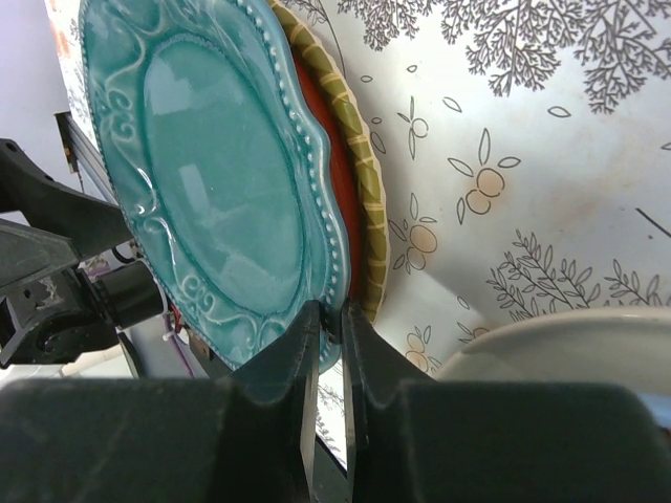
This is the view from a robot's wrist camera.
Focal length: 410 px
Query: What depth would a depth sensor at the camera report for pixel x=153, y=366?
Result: 0.715 m.
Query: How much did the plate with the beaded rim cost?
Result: I can't tell its price from a photo.
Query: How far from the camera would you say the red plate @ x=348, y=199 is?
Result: 0.132 m.
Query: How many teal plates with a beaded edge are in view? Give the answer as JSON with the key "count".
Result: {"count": 1}
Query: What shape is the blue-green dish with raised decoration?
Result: It looks oval.
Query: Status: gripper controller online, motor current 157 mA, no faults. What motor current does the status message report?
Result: 157 mA
